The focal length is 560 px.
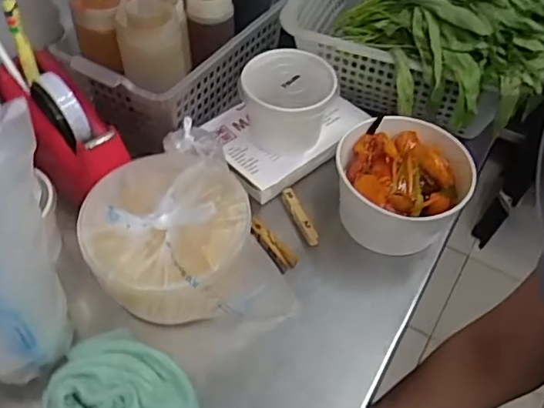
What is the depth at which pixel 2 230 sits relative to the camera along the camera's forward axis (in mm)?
365

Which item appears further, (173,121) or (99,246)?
(173,121)

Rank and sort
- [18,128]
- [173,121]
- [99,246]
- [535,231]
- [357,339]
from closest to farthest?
[18,128] < [99,246] < [357,339] < [173,121] < [535,231]

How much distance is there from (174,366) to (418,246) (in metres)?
0.271

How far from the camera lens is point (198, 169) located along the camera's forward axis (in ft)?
1.706

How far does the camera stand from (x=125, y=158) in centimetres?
55.9

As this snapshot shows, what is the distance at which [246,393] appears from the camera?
0.481m

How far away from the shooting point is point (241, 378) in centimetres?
48.9

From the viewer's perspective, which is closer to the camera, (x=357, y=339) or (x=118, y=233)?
(x=118, y=233)

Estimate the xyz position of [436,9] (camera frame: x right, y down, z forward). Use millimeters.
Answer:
(177, -209, 605)

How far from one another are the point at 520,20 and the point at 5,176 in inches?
21.49

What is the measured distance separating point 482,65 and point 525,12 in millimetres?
91

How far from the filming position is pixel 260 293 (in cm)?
52.8

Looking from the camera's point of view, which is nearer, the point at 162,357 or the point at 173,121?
the point at 162,357

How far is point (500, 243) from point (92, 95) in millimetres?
1250

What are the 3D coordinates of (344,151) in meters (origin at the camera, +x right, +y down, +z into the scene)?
(0.077, -0.056, 0.596)

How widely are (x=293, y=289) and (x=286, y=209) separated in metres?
0.103

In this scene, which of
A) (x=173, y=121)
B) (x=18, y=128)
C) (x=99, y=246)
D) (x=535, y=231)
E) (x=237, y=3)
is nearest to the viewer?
(x=18, y=128)

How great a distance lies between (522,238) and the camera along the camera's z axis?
5.046 feet

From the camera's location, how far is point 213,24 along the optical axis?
61.8 cm

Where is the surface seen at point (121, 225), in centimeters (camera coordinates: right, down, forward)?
(-12.6, 1.8, 47.1)

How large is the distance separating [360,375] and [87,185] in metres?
0.338

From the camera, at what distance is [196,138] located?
0.568 meters
